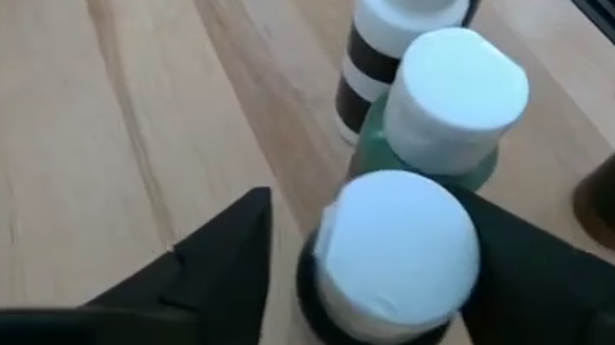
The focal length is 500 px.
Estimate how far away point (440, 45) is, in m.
0.108
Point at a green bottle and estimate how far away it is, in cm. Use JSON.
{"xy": [449, 119], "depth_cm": 9.9}
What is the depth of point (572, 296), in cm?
6.1
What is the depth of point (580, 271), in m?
0.067
